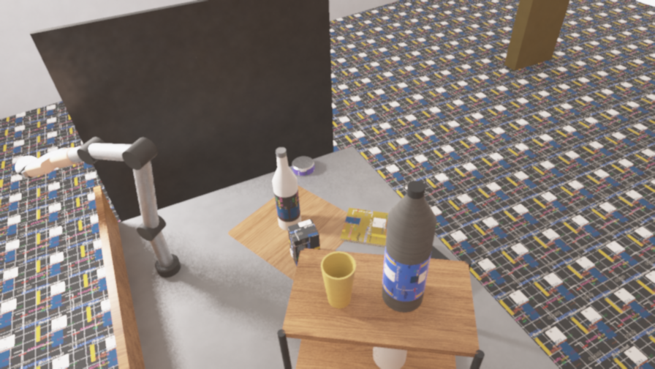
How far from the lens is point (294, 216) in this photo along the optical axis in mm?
1431

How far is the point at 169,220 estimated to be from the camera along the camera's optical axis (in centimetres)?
152.2

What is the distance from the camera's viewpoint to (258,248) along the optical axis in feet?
4.636

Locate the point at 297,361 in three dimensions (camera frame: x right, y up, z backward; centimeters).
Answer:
(-7.4, -44.1, -111.0)

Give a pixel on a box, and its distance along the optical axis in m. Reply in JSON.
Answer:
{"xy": [303, 237], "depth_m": 1.273}

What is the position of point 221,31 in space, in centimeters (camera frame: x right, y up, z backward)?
(-35.9, 51.7, -150.0)

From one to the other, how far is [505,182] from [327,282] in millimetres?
1963

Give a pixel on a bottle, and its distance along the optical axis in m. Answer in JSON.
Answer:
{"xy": [286, 192], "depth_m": 1.357}

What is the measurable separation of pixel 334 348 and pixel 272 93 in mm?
1002

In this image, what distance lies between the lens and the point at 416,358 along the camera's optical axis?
1105 mm

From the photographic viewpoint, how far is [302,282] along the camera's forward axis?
39.08 inches

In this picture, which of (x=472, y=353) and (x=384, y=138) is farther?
(x=384, y=138)

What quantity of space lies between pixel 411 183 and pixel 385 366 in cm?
53.8

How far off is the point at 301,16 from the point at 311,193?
0.637 m

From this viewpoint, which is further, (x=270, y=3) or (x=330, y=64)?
(x=330, y=64)

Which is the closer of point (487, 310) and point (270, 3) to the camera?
point (487, 310)

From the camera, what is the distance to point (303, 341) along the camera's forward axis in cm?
114.9

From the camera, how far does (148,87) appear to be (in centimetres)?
150.1

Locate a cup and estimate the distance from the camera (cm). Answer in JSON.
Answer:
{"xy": [338, 269], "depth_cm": 93.5}

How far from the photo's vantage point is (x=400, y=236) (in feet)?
2.574
